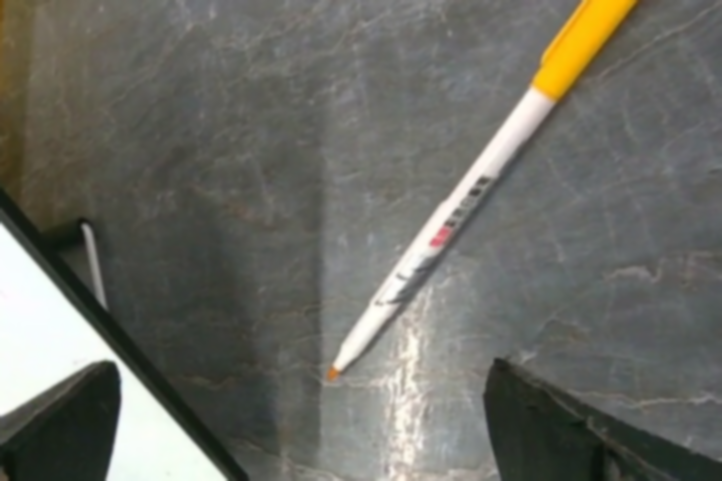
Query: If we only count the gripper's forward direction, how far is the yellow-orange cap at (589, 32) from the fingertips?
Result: approximately 107 millimetres
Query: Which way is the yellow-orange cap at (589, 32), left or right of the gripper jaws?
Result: right
